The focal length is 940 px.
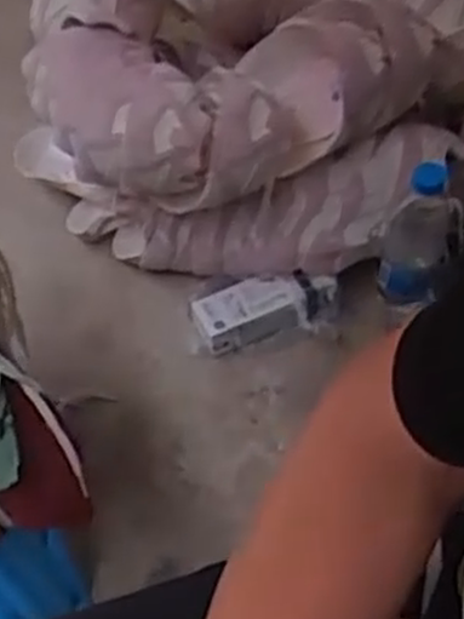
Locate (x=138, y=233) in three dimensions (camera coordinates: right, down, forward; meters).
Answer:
(-0.110, -0.089, 1.117)

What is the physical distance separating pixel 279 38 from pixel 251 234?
0.20 m

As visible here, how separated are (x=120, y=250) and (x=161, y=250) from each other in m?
0.07

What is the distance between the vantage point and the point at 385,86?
0.95 meters

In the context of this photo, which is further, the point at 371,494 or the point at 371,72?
the point at 371,72

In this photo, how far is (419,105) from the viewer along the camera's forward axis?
101.3 cm

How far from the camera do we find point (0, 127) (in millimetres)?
1401

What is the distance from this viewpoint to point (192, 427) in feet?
3.31

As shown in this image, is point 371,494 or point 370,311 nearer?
point 371,494

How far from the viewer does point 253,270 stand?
1084 millimetres

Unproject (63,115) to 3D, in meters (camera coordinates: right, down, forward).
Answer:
(-0.182, -0.207, 1.033)

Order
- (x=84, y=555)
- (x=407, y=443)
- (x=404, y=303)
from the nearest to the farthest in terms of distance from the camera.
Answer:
(x=407, y=443) → (x=84, y=555) → (x=404, y=303)

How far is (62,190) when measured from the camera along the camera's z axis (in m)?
1.20

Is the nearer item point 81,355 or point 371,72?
point 371,72

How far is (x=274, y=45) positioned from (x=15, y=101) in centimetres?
55.7

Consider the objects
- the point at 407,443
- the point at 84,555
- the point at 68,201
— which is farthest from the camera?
the point at 68,201

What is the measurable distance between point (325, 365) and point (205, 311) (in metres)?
0.15

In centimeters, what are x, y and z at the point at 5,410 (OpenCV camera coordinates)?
(-16.5, 7.3, 67.4)

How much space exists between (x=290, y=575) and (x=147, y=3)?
2.715 ft

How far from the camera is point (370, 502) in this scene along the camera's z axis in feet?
1.22

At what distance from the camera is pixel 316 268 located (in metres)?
1.03

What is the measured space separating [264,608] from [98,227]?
32.88 inches

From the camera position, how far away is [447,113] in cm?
107.4
